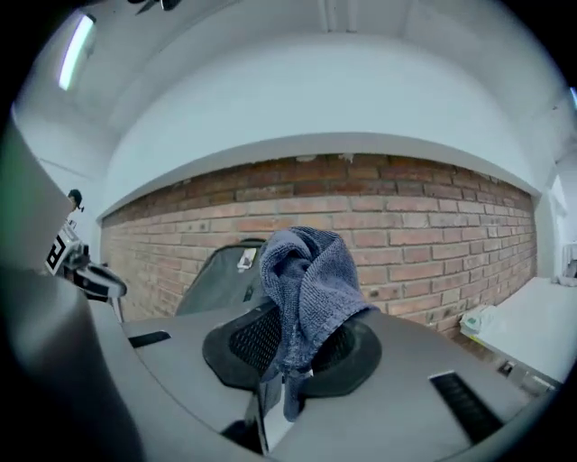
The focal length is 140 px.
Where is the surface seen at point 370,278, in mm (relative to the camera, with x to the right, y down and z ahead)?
(237, 155, 388)

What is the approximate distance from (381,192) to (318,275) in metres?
0.461

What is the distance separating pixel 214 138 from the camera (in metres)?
0.393

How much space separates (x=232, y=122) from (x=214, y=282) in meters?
0.529

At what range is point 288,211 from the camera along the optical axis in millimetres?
465

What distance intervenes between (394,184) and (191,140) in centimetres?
80.0

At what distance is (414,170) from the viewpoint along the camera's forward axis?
39.5cm

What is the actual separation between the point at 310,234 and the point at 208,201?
1.955 feet

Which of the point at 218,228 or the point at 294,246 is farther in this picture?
the point at 218,228

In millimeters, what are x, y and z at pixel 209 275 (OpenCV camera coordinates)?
(-248, 134, 347)

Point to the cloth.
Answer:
[306,280]

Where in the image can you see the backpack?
(222,276)

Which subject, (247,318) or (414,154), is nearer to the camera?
(247,318)

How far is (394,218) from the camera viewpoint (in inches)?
15.59

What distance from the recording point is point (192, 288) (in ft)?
1.026

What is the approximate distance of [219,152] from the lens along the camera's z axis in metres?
0.387

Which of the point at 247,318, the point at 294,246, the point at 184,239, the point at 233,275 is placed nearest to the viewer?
the point at 247,318

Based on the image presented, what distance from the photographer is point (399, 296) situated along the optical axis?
1.174 feet

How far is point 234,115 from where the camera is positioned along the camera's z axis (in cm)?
38.6
